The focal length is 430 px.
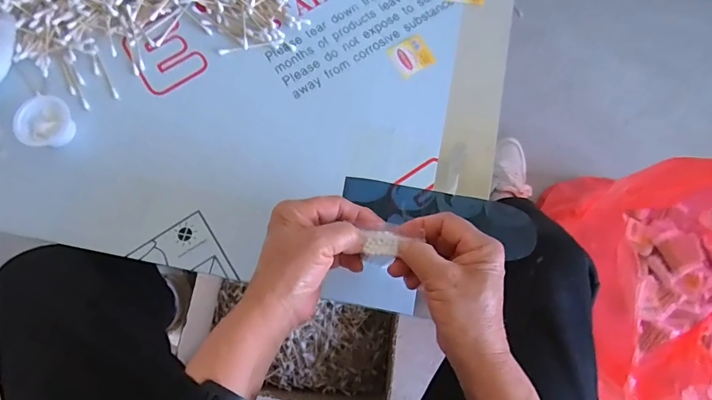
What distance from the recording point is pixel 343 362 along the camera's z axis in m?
0.78

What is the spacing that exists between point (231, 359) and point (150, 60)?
357 millimetres

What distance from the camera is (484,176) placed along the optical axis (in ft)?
1.46

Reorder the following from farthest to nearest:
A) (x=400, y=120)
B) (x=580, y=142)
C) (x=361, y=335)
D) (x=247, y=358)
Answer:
(x=580, y=142) → (x=361, y=335) → (x=400, y=120) → (x=247, y=358)

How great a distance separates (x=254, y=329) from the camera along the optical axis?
0.967 ft

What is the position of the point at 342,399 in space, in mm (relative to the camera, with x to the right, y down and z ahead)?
(-24, 356, 767)

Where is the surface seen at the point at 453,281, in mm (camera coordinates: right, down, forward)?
(69, 58, 305)

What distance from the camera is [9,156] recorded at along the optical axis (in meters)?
0.45

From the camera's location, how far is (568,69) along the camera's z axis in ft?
3.21

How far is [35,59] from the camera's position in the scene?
472 millimetres

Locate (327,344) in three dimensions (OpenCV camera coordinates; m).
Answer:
(-0.049, 0.251, 0.748)

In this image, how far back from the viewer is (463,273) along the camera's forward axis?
308 millimetres

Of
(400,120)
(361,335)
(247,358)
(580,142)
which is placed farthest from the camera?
(580,142)

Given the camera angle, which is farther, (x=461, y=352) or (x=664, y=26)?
(x=664, y=26)

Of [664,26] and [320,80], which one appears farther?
[664,26]

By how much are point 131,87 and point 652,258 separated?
83.5 cm

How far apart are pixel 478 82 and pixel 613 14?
0.76m

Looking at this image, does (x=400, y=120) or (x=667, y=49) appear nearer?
(x=400, y=120)

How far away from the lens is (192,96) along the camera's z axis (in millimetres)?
473

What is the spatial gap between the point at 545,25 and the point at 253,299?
3.282 ft

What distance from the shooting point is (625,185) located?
0.59 meters

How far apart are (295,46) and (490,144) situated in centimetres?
24.0

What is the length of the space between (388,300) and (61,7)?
18.77 inches
